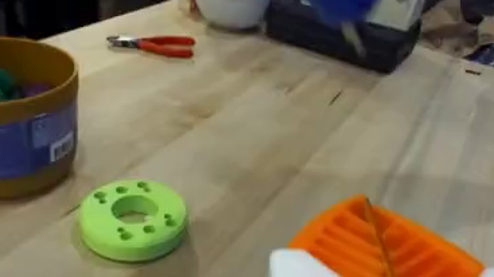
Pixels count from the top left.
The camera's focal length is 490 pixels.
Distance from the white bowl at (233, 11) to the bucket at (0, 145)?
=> 539 mm.
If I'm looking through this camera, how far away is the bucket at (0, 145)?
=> 385 mm.
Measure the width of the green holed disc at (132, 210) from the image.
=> 84 mm.
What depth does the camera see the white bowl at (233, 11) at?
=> 820 mm.
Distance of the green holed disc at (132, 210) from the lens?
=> 425 mm.
